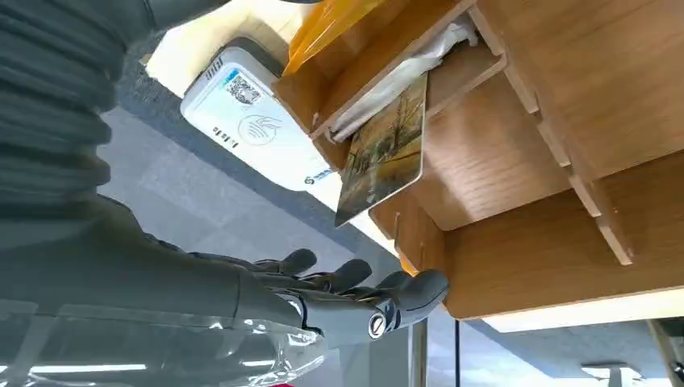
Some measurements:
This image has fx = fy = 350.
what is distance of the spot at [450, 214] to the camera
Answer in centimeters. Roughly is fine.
25 centimeters
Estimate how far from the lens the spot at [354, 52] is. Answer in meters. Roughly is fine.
0.20 meters
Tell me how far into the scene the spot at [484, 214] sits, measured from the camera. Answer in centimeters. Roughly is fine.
25 centimeters
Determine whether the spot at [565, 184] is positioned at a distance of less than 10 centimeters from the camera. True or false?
false
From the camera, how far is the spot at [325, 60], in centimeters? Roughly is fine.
21 centimeters
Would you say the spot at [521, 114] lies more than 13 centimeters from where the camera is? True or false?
true
